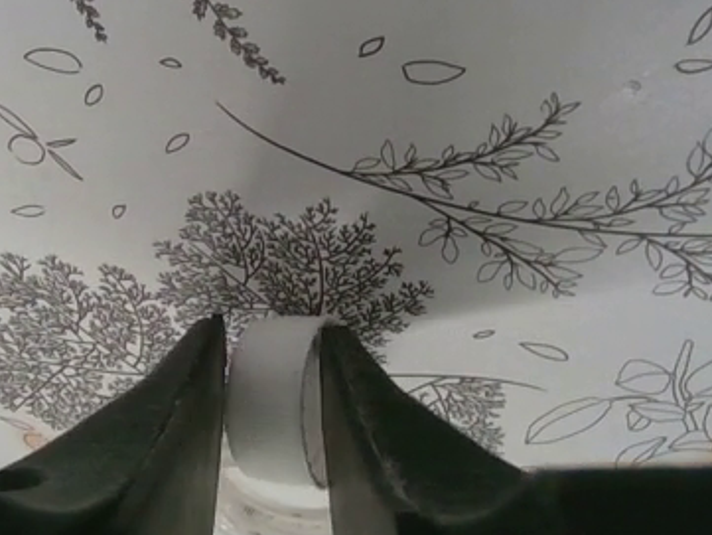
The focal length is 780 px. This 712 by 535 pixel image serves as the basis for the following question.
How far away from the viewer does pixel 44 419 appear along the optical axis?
0.635 feet

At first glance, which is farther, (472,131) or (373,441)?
(472,131)

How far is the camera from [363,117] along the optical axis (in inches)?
4.61

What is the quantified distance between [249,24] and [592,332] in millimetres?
78

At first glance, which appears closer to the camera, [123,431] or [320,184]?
[123,431]

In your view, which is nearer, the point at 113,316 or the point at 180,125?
the point at 180,125

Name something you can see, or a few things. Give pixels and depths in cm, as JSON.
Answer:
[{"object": "white cap", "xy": [277, 411], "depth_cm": 13.6}]

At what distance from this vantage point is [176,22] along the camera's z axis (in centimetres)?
11.1

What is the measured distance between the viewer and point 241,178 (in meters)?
0.129

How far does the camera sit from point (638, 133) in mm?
112

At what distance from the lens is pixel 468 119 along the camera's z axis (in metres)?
0.114

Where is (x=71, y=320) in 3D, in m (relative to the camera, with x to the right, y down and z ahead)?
(-0.062, 0.012, 0.164)

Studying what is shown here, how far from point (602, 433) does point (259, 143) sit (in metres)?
0.089

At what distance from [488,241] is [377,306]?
0.085 feet

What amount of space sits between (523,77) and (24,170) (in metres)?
0.088

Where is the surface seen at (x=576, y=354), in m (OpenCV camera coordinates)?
(0.039, 0.015, 0.144)

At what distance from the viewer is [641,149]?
0.113 metres

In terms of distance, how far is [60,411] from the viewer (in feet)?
0.623
